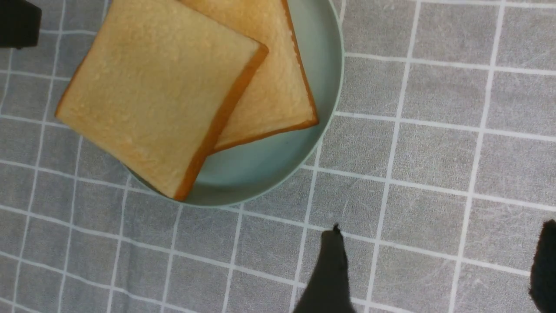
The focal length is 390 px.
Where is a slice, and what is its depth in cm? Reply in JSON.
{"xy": [167, 70], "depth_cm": 26.1}
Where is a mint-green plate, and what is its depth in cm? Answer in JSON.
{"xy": [246, 170], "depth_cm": 27.8}
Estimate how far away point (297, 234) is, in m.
0.266
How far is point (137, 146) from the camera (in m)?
0.264
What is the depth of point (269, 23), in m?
0.259
